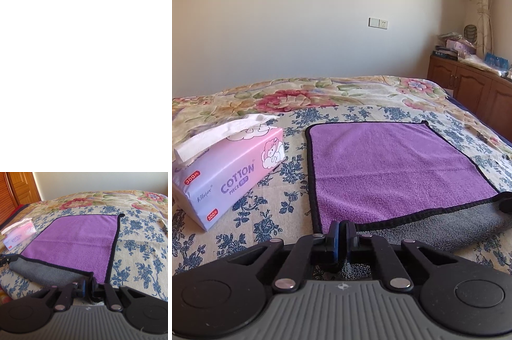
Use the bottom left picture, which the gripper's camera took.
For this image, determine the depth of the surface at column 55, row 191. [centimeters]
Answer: 147.6 cm
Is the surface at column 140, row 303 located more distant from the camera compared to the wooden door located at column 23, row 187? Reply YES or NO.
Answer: NO
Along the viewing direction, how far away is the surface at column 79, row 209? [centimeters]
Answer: 44.4 cm
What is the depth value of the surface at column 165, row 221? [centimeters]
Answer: 28.5 cm
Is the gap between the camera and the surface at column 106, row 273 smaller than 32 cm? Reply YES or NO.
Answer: YES
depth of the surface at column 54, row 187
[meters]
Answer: 1.394 m
